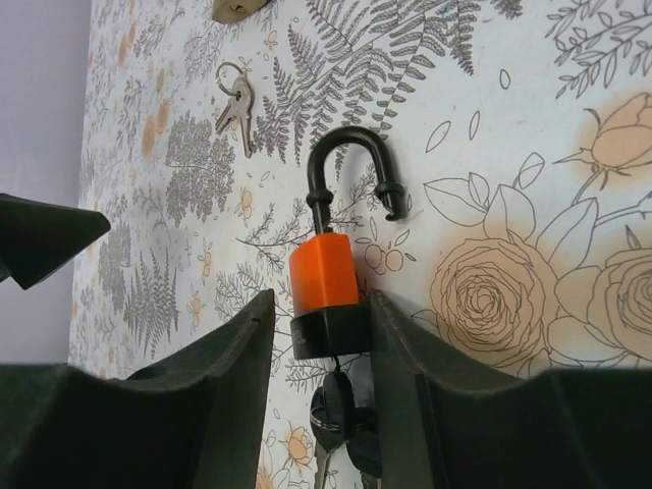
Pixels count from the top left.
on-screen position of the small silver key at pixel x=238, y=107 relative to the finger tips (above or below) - Above
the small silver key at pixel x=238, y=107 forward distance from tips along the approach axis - 138 mm
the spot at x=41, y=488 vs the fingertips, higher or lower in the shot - Lower
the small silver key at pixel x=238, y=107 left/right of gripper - Left
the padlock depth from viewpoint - 135 mm
